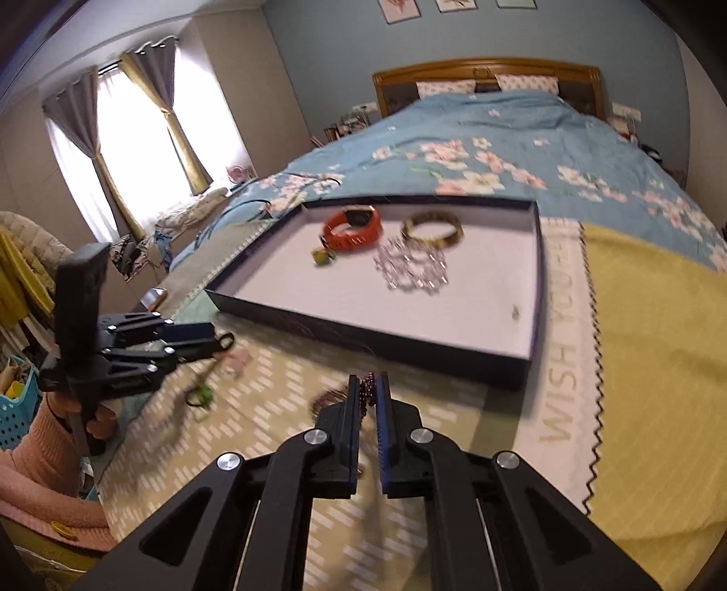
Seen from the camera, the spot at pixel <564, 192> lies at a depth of 1.4 feet.
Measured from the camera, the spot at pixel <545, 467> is 0.3 feet away.
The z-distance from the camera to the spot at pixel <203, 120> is 5.8 feet.
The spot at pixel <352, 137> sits 4.2 feet from the camera.
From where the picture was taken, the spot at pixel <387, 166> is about 1.9 feet away.
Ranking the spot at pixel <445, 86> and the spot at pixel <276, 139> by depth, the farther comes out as the spot at pixel <276, 139>.
